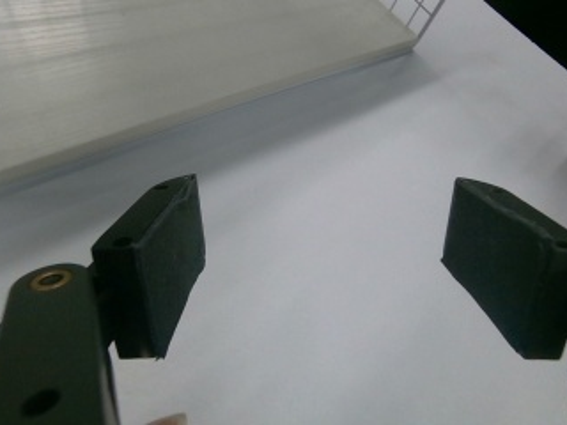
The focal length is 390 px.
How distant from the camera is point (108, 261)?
74 millimetres

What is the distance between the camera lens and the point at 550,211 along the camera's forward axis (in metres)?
0.322

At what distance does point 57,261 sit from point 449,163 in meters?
0.285

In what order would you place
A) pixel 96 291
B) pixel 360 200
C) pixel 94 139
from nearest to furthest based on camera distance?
1. pixel 96 291
2. pixel 94 139
3. pixel 360 200

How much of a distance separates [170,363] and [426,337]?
0.471 ft

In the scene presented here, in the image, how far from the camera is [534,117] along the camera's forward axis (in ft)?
1.307

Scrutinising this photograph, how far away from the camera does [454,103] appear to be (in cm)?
36.5

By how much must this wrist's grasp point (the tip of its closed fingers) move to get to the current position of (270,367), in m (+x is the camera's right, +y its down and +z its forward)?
(-0.016, 0.081, 0.082)

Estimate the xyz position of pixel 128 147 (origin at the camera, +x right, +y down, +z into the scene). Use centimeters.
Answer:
(-9.2, -3.9, 23.3)

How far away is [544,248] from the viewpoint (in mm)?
73

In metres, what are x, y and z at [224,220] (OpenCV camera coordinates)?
(-0.034, 0.005, 0.226)

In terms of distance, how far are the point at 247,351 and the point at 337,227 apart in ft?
0.320

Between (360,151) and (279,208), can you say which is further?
(360,151)

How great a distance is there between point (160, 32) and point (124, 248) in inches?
9.74

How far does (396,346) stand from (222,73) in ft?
0.690

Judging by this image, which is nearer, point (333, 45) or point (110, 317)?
point (110, 317)

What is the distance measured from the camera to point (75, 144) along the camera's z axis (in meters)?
0.209

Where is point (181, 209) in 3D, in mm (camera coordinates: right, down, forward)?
(-25, -1, 95)

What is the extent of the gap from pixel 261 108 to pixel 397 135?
0.115m

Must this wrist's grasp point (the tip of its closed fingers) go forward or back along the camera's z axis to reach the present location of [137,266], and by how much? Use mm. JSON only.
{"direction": "back", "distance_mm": 33}

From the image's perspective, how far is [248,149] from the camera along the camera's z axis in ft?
0.852

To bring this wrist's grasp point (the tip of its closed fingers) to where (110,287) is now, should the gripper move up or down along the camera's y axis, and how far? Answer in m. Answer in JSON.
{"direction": "down", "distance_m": 0.019}

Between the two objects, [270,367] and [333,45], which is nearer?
[270,367]

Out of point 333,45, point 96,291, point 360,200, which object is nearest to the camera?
point 96,291

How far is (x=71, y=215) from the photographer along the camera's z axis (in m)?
0.202

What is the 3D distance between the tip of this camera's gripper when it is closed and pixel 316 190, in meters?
0.152

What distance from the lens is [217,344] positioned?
0.619 feet
